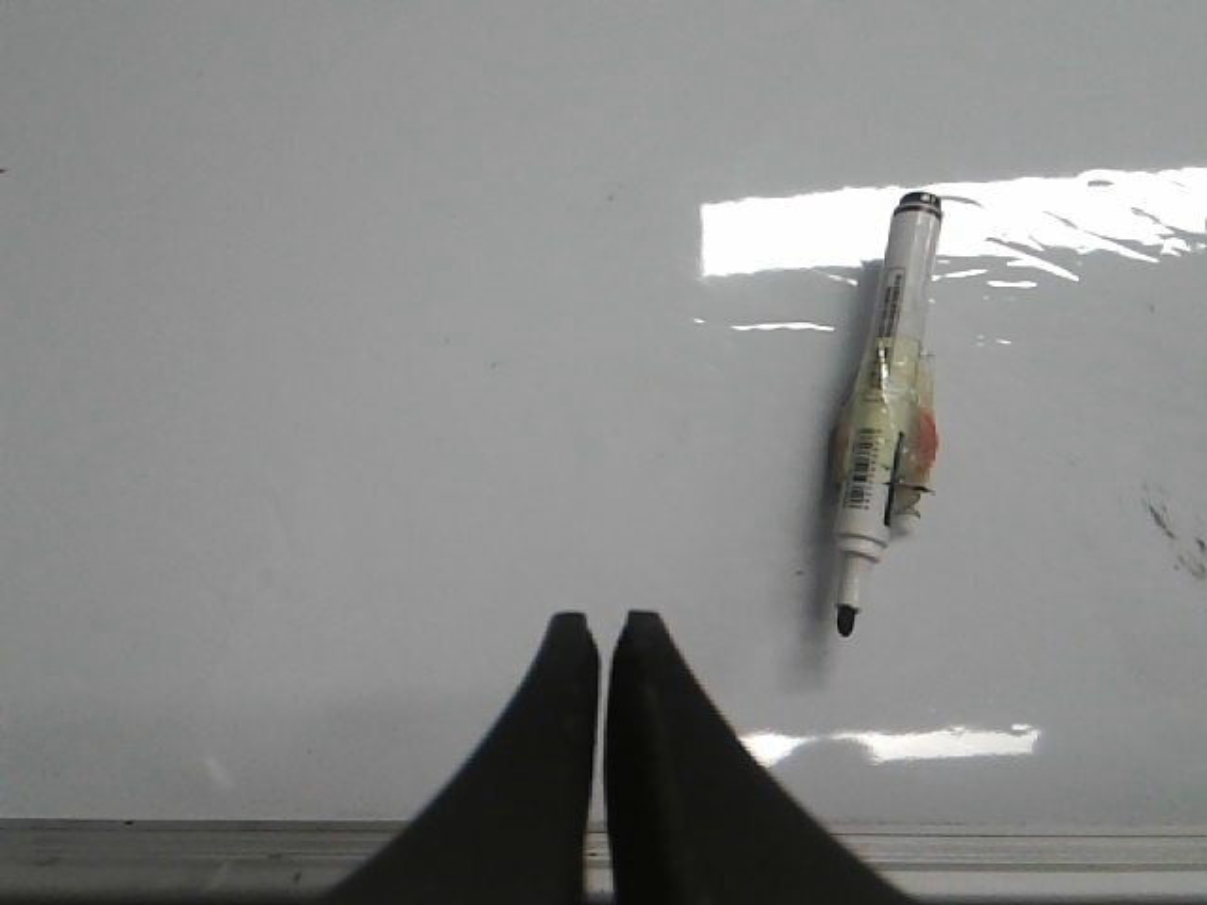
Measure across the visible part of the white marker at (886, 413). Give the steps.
Real size ~ 2.5 cm
Edge pixels: (844, 413), (932, 414)
Size in pixels = sqrt((932 - 844)**2 + (414 - 413)**2) = 88 px
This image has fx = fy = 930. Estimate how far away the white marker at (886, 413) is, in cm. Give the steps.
Distance from the camera = focal length * real size / size in pixels = 930 * 2.5 / 88 = 26.4 cm
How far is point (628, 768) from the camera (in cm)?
8.8
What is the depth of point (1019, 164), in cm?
31.6
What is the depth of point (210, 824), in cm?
24.7
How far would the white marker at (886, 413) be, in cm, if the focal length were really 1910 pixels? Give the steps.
Distance from the camera = focal length * real size / size in pixels = 1910 * 2.5 / 88 = 54.3 cm
